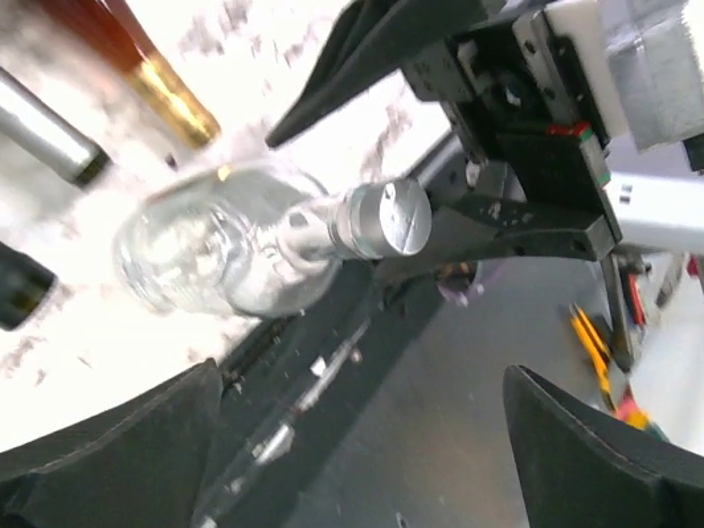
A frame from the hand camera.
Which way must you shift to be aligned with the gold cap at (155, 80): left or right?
I'd say left.

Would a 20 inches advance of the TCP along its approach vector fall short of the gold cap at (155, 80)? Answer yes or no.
no

